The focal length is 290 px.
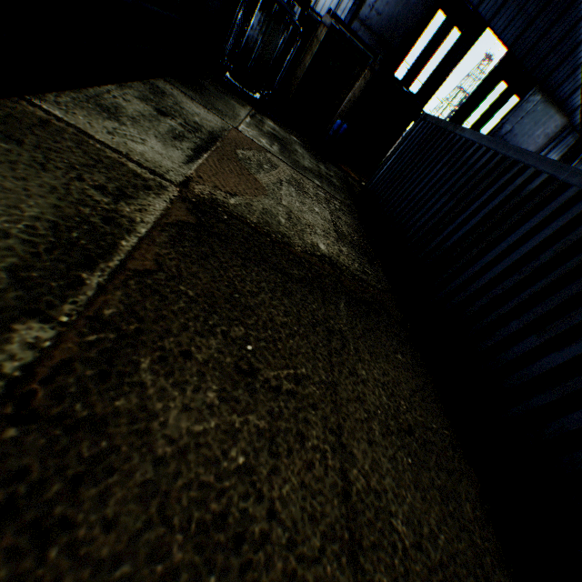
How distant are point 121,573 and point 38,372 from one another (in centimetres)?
107

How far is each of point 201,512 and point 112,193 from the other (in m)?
2.91

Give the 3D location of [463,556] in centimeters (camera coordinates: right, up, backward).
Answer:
(140, -216, -236)

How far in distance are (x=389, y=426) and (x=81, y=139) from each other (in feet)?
15.0

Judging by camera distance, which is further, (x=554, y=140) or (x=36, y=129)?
(x=554, y=140)

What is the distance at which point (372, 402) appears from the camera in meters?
3.04

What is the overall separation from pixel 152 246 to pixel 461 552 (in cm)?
375

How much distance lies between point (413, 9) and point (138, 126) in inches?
951

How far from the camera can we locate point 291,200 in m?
5.93

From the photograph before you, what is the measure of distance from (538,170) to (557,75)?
88.2 feet

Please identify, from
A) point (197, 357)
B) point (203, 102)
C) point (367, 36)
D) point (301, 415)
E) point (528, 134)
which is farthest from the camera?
point (528, 134)

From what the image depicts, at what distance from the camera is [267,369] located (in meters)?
2.54

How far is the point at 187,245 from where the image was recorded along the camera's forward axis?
3.08 metres

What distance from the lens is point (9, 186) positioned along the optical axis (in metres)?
2.31

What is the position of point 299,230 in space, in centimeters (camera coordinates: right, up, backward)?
(15, 106, -509)

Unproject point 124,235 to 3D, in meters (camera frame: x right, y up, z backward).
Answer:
(-1.52, 0.51, -2.66)

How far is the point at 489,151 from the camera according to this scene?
18.1 feet

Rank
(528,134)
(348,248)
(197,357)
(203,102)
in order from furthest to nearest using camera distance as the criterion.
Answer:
(528,134) > (203,102) > (348,248) > (197,357)

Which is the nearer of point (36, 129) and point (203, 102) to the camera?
point (36, 129)

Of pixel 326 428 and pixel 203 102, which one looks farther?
pixel 203 102

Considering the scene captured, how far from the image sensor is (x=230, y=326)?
8.66 feet

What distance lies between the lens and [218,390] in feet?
7.01

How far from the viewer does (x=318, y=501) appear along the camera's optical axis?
1997 millimetres
